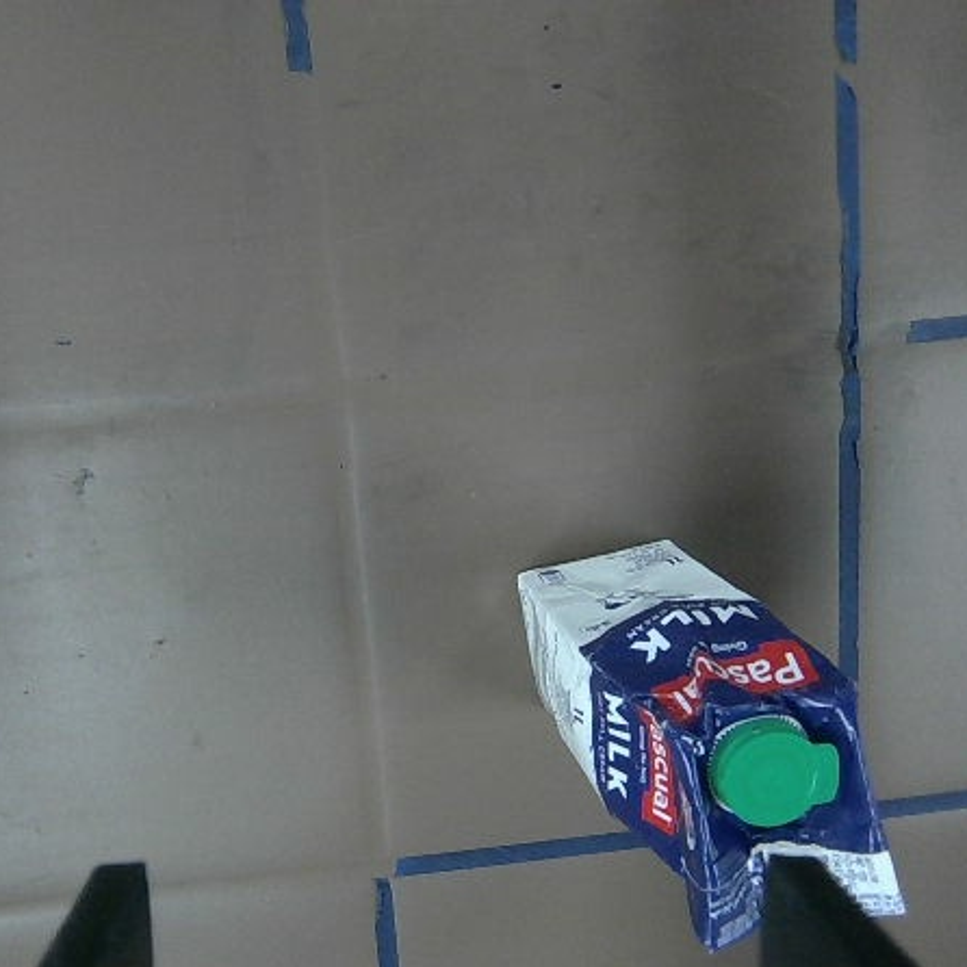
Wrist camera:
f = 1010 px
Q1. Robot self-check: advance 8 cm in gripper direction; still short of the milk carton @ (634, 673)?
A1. Yes

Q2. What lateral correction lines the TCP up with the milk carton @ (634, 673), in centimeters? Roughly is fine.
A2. right: 7

